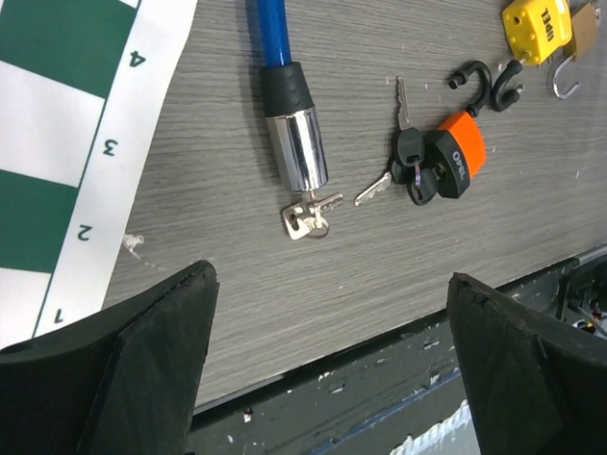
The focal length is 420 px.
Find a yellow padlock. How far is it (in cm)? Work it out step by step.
Position in the image: (536, 17)
Edge pixels: (506, 35), (570, 18)
Apparent size = sqrt((570 - 506)^2 + (35 - 18)^2) = 66 px
Real size: about 4.5 cm
Distance from the camera = focal length * real size / apparent size = 420 * 4.5 / 66 = 28.6 cm
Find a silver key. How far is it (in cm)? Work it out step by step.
Position in the image: (380, 185)
Edge pixels: (356, 205), (391, 176)
Apparent size = sqrt((391 - 356)^2 + (205 - 176)^2) = 45 px
Real size: about 3.0 cm
Distance from the camera = focal length * real size / apparent size = 420 * 3.0 / 45 = 28.0 cm
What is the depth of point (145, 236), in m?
0.19
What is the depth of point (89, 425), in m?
0.07
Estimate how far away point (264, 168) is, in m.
0.21
